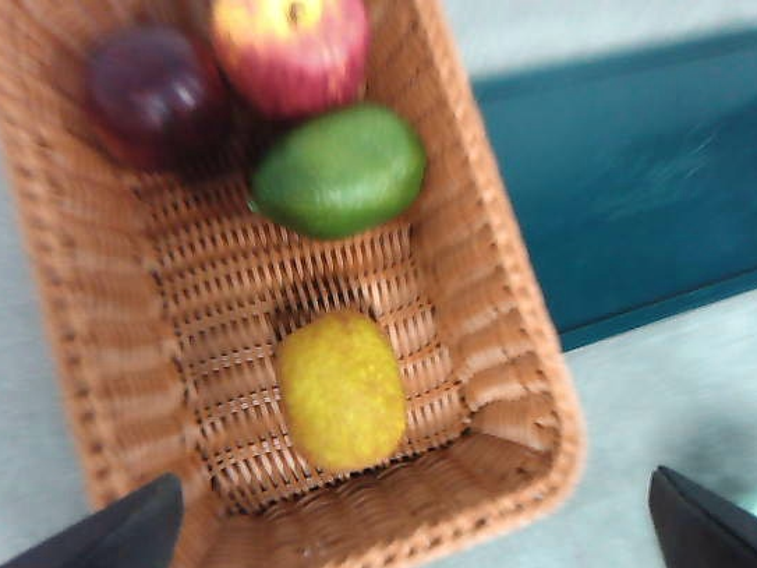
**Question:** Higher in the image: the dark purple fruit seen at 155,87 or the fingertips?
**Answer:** the dark purple fruit seen at 155,87

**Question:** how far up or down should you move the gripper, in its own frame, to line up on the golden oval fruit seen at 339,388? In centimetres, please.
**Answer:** 4.2cm down

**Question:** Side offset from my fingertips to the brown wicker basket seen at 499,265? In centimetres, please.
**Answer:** 3.5cm right

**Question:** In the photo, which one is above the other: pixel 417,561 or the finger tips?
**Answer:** the finger tips

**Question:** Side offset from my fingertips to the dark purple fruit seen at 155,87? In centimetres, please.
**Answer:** 10.9cm left

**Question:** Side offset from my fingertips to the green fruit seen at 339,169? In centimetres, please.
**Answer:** 3.6cm left

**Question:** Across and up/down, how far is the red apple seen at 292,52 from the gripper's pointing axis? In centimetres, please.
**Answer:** 5.4cm left; 8.9cm up

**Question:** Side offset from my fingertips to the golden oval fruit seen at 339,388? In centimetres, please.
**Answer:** 3.4cm left

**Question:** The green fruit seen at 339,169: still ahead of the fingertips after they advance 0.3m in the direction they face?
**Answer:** no

